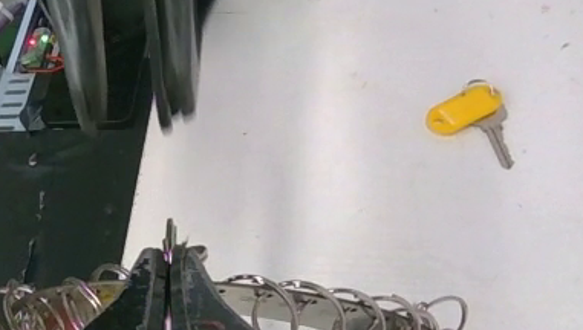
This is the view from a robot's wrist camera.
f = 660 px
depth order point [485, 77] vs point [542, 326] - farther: Point [485, 77].
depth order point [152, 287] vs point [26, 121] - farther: Point [26, 121].
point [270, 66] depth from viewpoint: 47.0 cm.
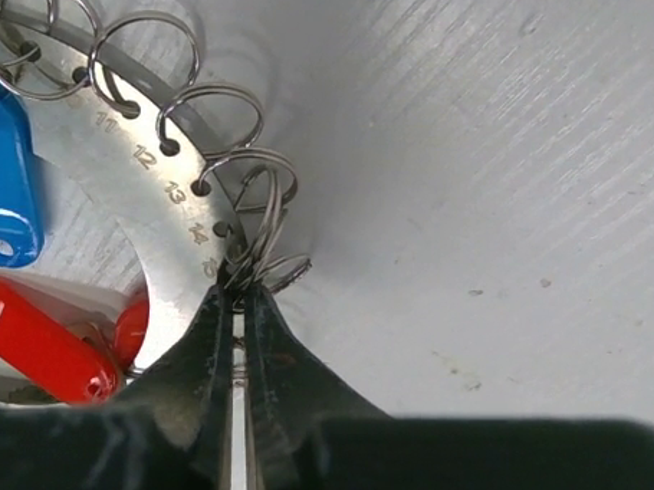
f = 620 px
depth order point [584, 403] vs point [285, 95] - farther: Point [584, 403].
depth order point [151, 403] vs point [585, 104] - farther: Point [585, 104].
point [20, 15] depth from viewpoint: 11.5 cm.
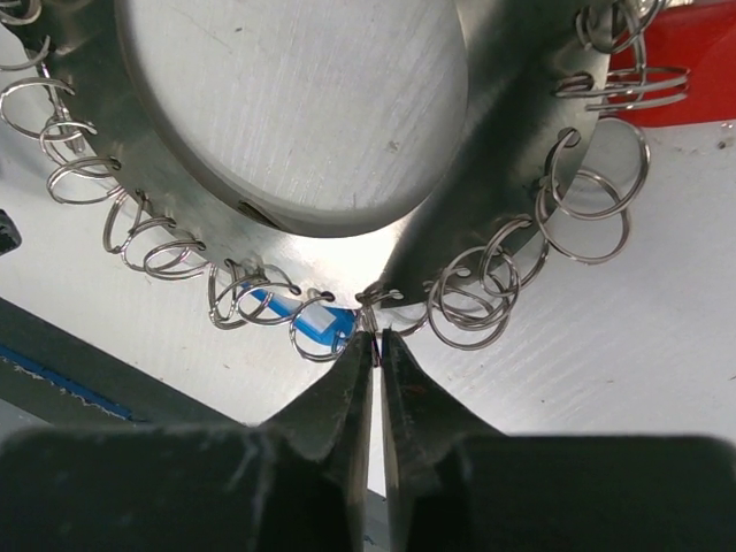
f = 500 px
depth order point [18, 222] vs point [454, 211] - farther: Point [18, 222].
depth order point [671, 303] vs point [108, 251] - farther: Point [108, 251].
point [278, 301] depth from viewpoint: 16.9 cm.
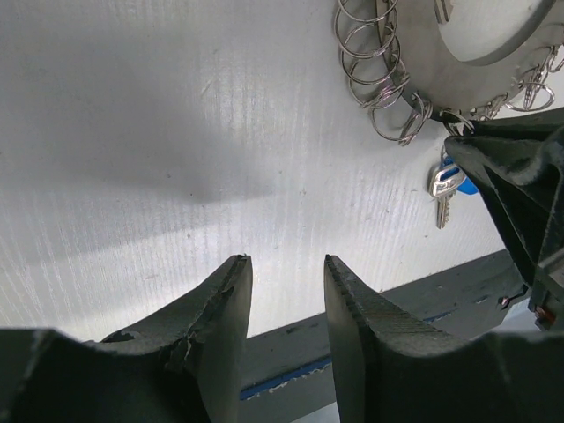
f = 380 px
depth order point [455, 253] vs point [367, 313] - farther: Point [455, 253].
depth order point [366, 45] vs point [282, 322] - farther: Point [282, 322].
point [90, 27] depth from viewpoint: 11.4 cm.
